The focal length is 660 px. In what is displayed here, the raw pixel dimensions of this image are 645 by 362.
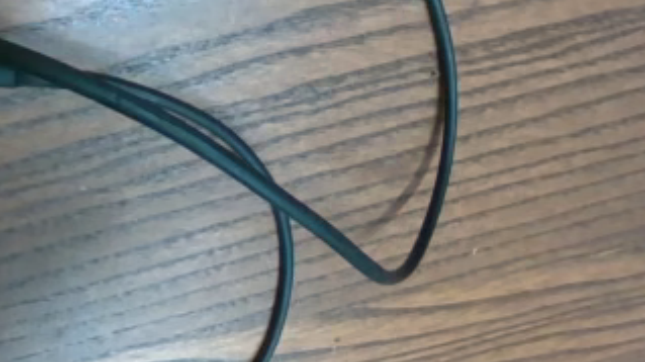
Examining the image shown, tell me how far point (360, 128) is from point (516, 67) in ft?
0.200

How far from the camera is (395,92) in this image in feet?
0.696

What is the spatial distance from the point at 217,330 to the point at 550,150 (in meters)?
0.136

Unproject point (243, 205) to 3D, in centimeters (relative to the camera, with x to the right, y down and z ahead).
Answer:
(-2.5, 0.7, 20.1)

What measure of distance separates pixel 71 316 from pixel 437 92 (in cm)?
13.4

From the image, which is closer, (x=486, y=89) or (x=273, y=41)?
(x=273, y=41)

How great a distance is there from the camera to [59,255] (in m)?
0.180

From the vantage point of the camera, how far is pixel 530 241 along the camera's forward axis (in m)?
0.256

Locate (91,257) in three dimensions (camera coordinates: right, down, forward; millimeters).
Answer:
(-67, 22, 185)

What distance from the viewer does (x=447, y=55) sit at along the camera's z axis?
214 millimetres

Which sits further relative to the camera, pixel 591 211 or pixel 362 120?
pixel 591 211

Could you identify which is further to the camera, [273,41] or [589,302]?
[589,302]

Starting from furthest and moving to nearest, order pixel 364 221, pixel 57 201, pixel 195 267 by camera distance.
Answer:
pixel 364 221
pixel 195 267
pixel 57 201

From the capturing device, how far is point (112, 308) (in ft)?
0.629

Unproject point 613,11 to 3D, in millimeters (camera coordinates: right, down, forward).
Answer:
(102, -60, 241)

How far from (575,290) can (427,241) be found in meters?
0.084

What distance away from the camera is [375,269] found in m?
0.227

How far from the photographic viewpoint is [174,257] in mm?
196

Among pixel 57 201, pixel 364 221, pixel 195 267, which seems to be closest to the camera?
pixel 57 201

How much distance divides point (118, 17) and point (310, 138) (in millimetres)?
67

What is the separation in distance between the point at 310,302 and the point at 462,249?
0.061 meters

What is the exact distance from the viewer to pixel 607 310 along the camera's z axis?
28.7 cm

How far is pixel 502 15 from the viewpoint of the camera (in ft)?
0.725
